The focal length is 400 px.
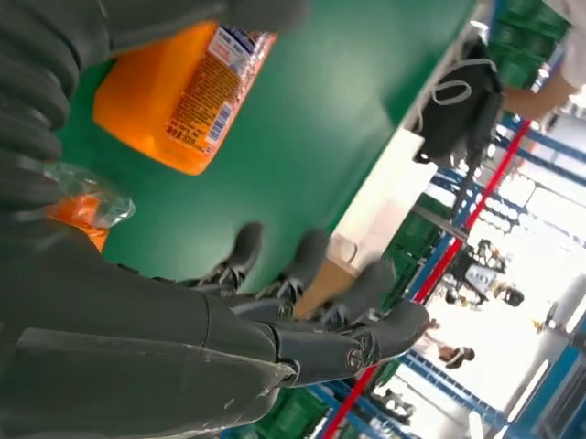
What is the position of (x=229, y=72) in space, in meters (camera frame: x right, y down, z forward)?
(-0.042, -0.100, 0.273)

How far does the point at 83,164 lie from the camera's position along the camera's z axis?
29.8 cm

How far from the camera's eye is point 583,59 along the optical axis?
904 millimetres

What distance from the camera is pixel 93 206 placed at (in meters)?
0.283

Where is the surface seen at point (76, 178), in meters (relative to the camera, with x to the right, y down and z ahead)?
(-0.144, -0.027, 0.277)

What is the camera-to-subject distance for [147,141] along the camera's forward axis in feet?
0.838

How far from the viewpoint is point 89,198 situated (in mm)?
281

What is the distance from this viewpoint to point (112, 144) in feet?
1.004

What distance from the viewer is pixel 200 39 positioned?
252 millimetres

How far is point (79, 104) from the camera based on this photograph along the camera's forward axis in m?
0.272

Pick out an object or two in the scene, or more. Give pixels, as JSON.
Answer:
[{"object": "clear cap", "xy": [88, 206]}]
